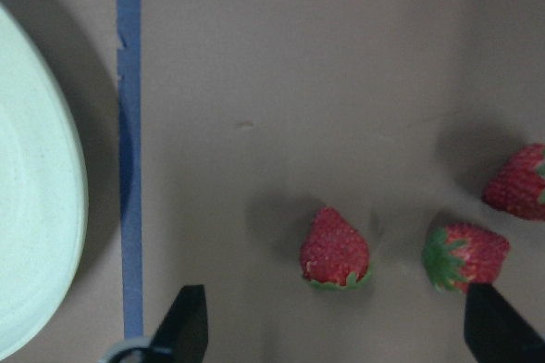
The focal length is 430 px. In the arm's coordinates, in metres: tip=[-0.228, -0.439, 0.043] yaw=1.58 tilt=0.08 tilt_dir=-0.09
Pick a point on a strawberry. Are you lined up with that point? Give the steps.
Strawberry: pixel (541, 182)
Where the gripper would land: (333, 278)
Error right in the picture ≈ 0.077 m
Error up in the picture ≈ 0.039 m
Picture right, in the arm's axes = (cos(yaw), sin(yaw)) = (cos(1.58), sin(1.58)) = (-0.009, 1.000)
Picture up, in the arm's axes = (-sin(yaw), cos(yaw)) = (-1.000, -0.009)
Move = error right · picture right + error up · picture up = 0.077 · (-0.009, 1.000) + 0.039 · (-1.000, -0.009) = (-0.040, 0.077) m
New position = tip + move = (-0.228, -0.439) + (-0.040, 0.077) = (-0.268, -0.362) m
Distance to move = √((-0.040)² + 0.077²) = 0.087 m
Lined up (within 0.02 m)? 0.087 ≥ 0.02, so no
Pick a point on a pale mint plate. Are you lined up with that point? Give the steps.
Pale mint plate: pixel (43, 200)
Where the gripper would land: (333, 278)
Error right in the picture ≈ -0.124 m
Error up in the picture ≈ 0.030 m
Picture right, in the arm's axes = (cos(yaw), sin(yaw)) = (cos(1.58), sin(1.58)) = (-0.009, 1.000)
Picture up, in the arm's axes = (-sin(yaw), cos(yaw)) = (-1.000, -0.009)
Move = error right · picture right + error up · picture up = -0.124 · (-0.009, 1.000) + 0.030 · (-1.000, -0.009) = (-0.029, -0.124) m
New position = tip + move = (-0.228, -0.439) + (-0.029, -0.124) = (-0.257, -0.563) m
Distance to move = √((-0.029)² + (-0.124)²) = 0.127 m
Lined up (within 0.02 m)? 0.127 ≥ 0.02, so no
